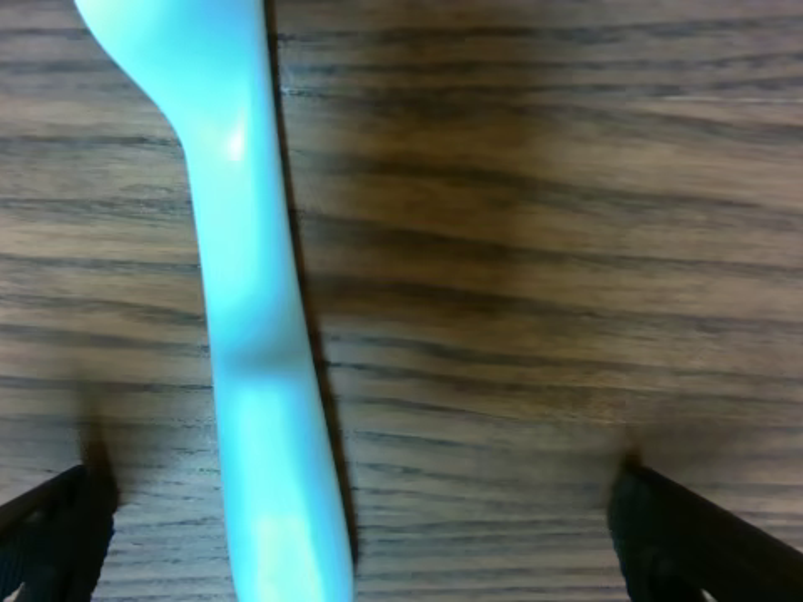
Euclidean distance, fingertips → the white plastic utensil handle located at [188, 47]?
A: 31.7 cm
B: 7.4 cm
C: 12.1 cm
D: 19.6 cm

B

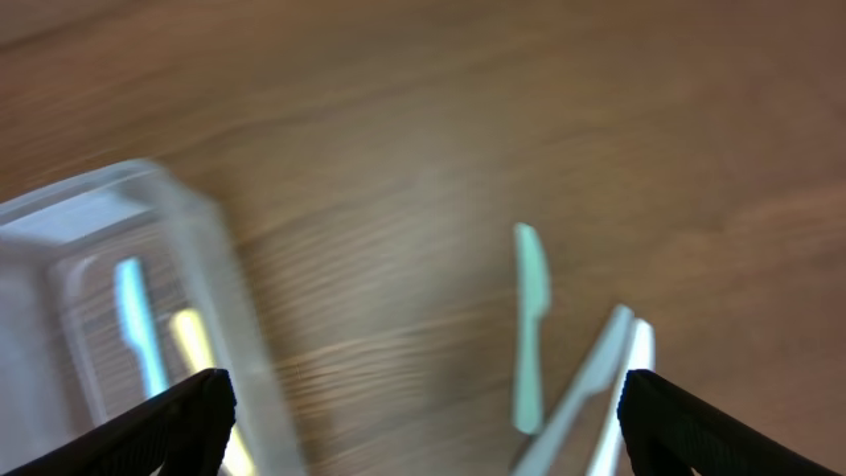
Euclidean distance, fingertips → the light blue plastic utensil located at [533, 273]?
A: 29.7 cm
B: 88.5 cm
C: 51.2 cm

A

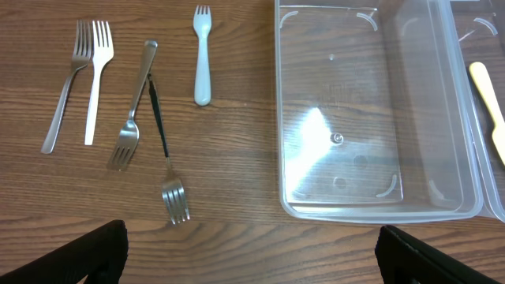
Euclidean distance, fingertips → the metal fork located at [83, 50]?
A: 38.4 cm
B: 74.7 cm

A

